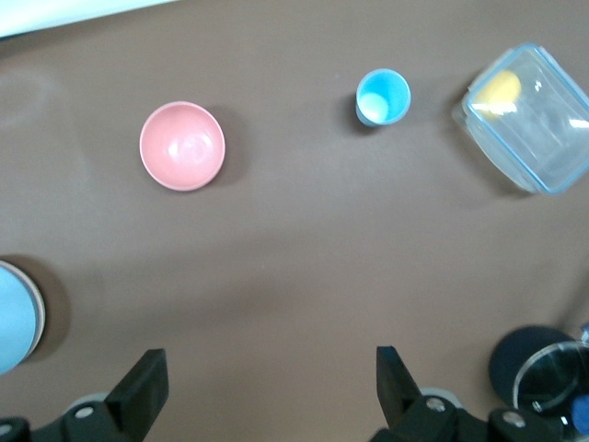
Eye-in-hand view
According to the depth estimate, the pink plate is 0.59m from the camera.
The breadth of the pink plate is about 0.13m.
